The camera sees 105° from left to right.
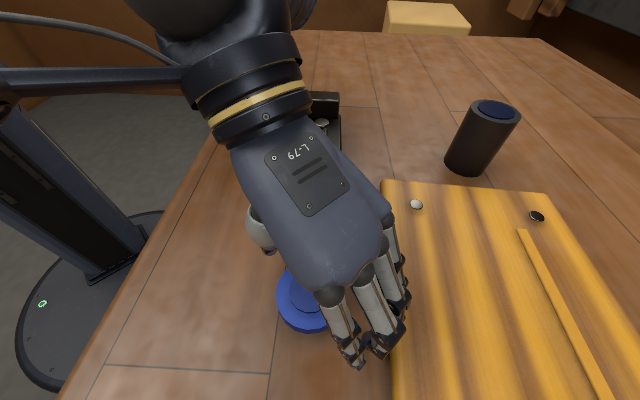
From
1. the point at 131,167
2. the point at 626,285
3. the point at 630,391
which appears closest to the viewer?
the point at 630,391

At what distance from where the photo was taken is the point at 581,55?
1222mm

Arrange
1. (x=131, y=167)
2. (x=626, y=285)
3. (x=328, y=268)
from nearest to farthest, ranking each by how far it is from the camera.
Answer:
1. (x=328, y=268)
2. (x=626, y=285)
3. (x=131, y=167)

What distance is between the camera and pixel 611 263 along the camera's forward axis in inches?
10.93

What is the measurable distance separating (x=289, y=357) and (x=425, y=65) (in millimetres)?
713

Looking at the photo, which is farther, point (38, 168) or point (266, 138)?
point (38, 168)

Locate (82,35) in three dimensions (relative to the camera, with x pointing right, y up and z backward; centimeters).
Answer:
(-161.7, 112.0, -168.0)

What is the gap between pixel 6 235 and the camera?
3.638 ft

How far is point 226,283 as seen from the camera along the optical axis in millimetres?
254

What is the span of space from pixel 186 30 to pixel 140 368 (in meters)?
0.253

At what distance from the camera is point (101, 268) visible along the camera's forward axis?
70.7 centimetres

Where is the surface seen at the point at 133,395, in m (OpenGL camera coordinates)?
(-0.147, -0.154, -0.194)

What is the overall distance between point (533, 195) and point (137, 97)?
249.8 centimetres

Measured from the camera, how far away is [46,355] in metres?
0.596

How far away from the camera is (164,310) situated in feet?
0.773

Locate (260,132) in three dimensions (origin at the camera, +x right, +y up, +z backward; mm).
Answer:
(-29, 33, -121)

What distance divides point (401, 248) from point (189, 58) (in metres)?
0.241

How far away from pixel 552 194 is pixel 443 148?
157 millimetres

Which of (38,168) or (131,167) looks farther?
(131,167)

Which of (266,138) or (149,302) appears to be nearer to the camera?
(266,138)

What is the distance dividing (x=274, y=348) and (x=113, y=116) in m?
2.230

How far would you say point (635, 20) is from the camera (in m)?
0.803

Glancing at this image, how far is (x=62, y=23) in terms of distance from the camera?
3.78 inches
